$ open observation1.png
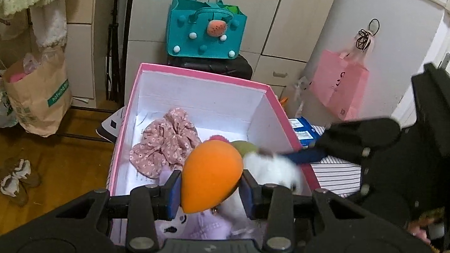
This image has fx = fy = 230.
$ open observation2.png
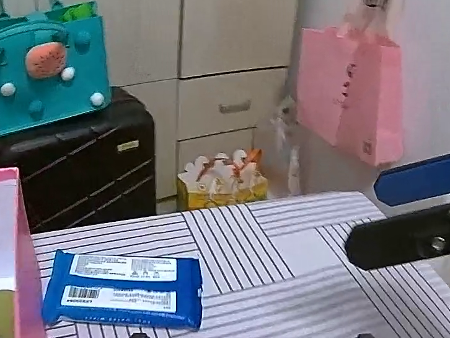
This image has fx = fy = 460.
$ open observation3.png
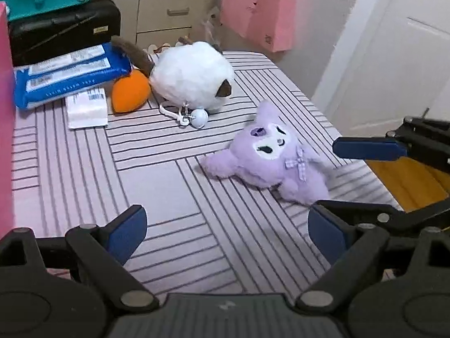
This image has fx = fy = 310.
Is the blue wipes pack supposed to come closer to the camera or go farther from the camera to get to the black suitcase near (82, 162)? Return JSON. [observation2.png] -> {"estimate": "farther"}
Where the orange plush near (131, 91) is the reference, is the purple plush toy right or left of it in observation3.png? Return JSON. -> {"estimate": "right"}
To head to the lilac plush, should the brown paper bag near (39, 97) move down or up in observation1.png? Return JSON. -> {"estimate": "down"}
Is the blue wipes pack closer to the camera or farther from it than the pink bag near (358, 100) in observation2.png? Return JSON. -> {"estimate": "closer"}
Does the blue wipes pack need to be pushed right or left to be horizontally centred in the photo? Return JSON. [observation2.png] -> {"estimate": "right"}
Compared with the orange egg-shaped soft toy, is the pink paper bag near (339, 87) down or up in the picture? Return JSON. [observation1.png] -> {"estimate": "up"}
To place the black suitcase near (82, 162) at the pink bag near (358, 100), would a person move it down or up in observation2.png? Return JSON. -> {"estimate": "up"}
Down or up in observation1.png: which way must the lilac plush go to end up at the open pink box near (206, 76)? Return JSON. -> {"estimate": "up"}
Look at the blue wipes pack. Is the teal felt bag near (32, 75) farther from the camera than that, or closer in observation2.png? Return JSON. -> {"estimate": "farther"}
